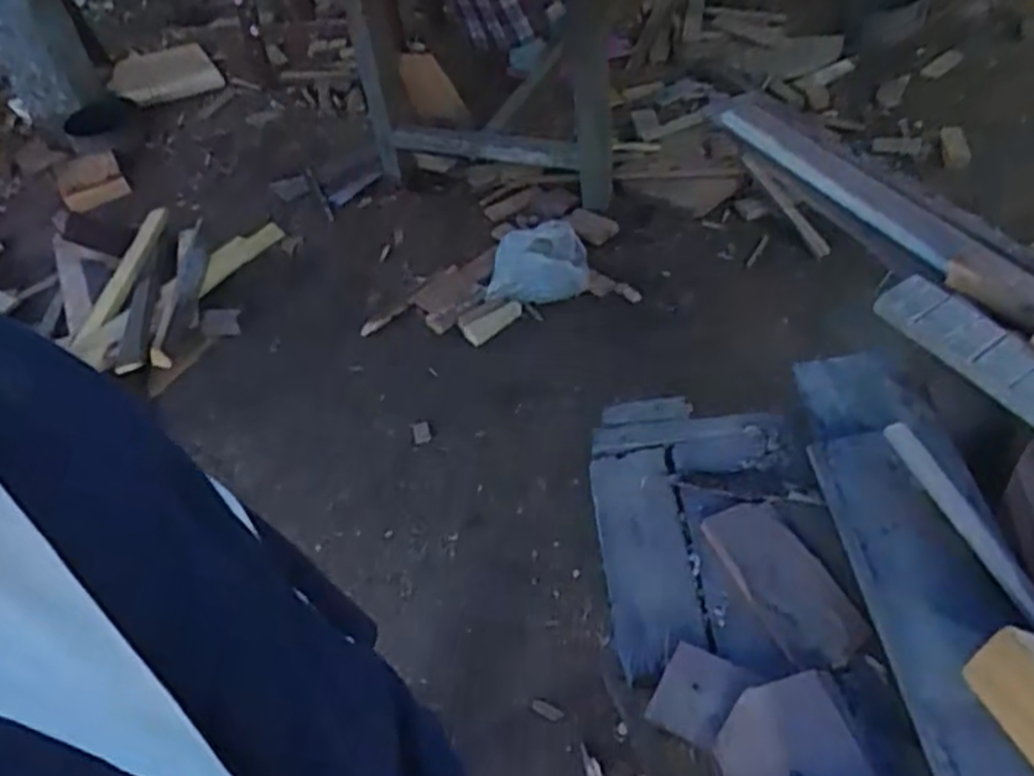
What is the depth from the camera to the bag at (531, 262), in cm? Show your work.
Edges: (492, 268), (589, 269)
True size parallel to the image plane ≈ 19.3 cm
Size in the image = √((589 - 492)² + (269 - 268)²) = 97 px
Focal length ≈ 870 px
Distance from the camera = focal length · true size / size in the image = 870 · 19.3 / 97 = 173.1 cm
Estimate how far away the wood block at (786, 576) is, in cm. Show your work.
Edges: (721, 511), (847, 663)
True size parallel to the image plane ≈ 13.1 cm
Size in the image = √((847 - 721)² + (663 - 511)²) = 197 px
Distance from the camera = focal length · true size / size in the image = 870 · 13.1 / 197 = 57.9 cm
